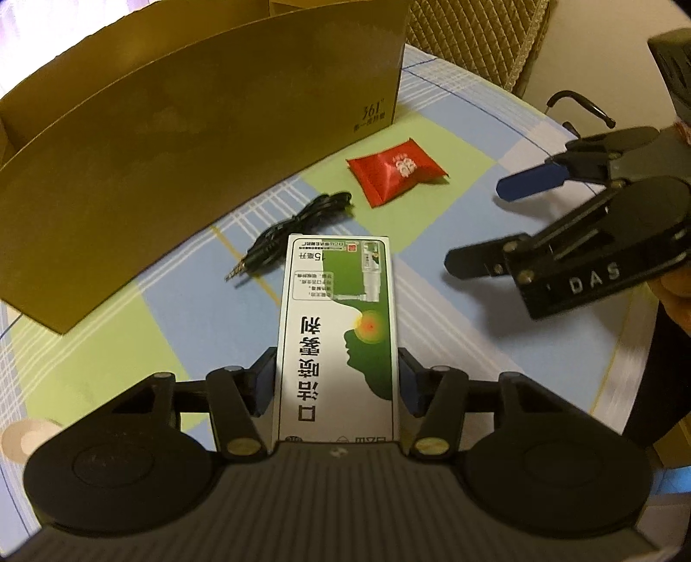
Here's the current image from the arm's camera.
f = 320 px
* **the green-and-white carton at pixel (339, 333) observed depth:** 16.4 cm
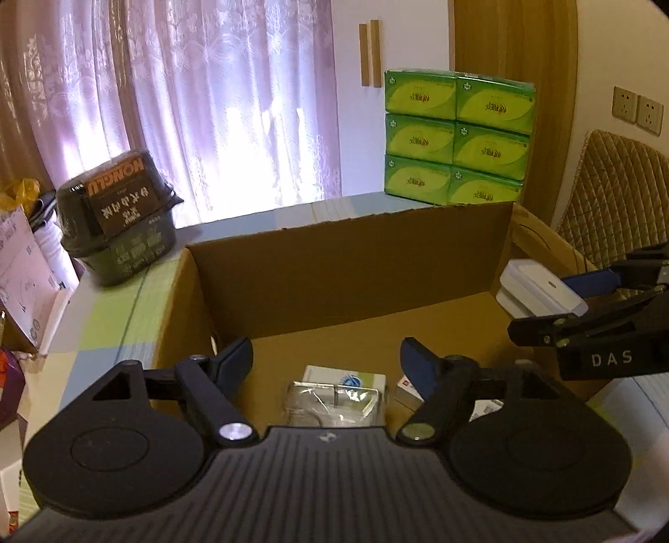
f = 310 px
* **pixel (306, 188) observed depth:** 142.1 cm
